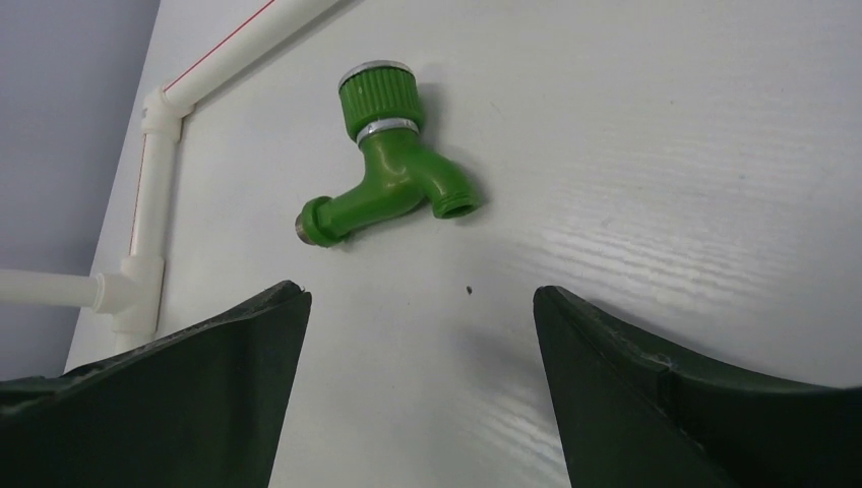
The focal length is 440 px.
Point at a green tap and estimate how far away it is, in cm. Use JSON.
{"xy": [411, 175], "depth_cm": 19.3}
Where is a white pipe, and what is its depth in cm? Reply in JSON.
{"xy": [235, 55], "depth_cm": 33.3}
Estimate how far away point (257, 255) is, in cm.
30.2
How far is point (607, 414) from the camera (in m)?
0.090
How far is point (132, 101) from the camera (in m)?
0.603
